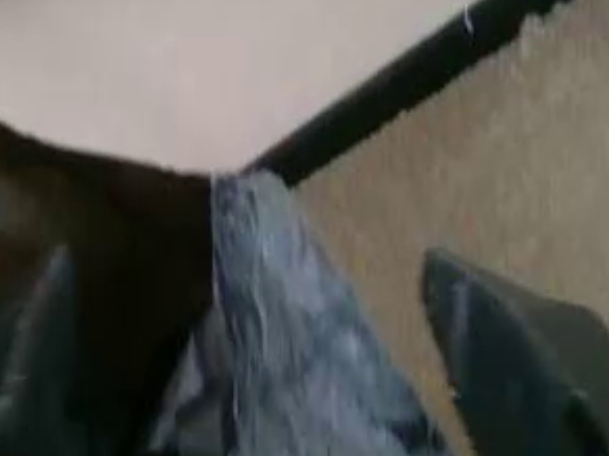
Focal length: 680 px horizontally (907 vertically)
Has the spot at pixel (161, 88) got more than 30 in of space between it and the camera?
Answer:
nope
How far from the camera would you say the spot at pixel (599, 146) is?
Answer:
614 mm
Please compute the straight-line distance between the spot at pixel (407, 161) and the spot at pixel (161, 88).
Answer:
250 mm
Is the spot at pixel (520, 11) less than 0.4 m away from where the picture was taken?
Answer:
nope
